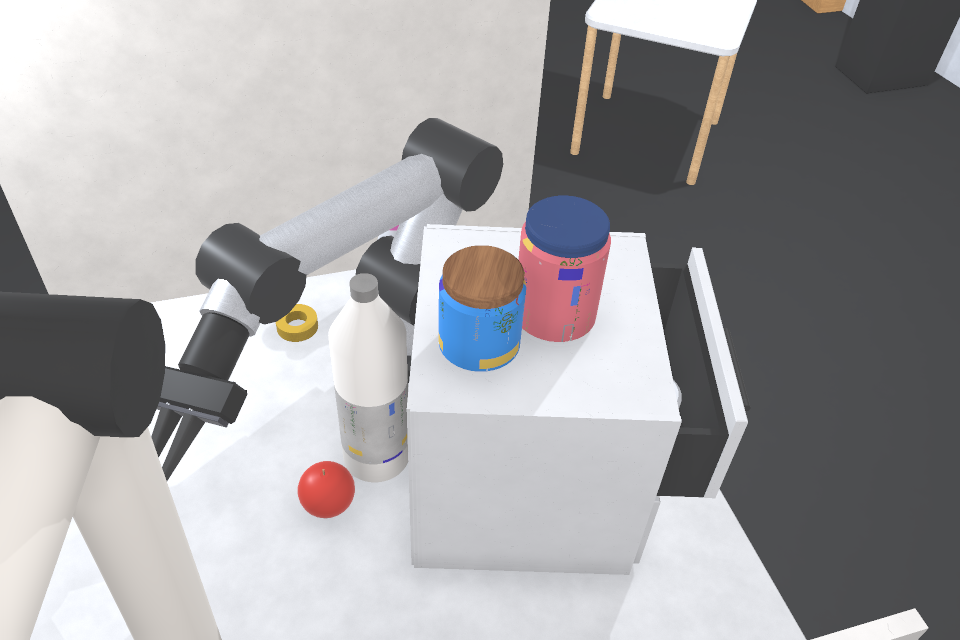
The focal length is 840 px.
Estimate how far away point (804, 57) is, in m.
3.244
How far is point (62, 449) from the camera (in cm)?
44.0
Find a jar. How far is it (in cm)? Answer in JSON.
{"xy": [563, 266], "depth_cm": 79.0}
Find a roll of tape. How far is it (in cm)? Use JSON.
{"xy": [299, 330], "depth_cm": 125.1}
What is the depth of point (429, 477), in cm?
87.6
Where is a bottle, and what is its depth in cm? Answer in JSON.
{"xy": [370, 383], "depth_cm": 95.3}
